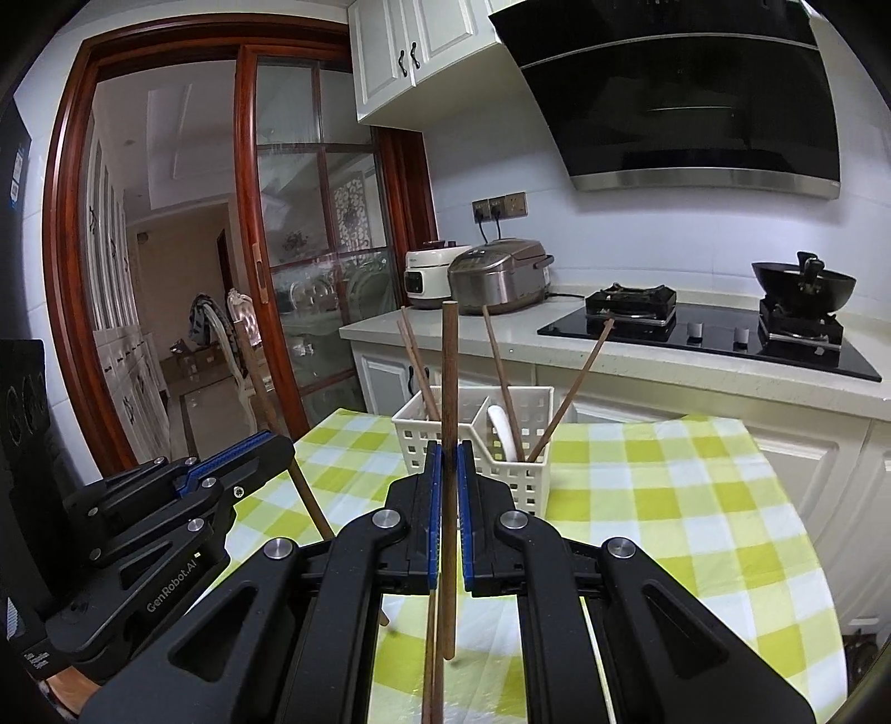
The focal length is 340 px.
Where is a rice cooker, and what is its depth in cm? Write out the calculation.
Position in the image: (428, 287)
Endpoints: (416, 306), (441, 245)
Span in the image = sqrt((441 - 416)^2 + (306 - 245)^2) = 66 px
Real span: about 24.9 cm
Depth = focal length * real span / span in the image = 340 * 24.9 / 66 = 128.3 cm
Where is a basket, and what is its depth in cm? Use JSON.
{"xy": [527, 481], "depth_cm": 30.3}
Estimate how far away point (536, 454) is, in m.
0.32
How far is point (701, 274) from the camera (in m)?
0.83
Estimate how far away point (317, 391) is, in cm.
135.6
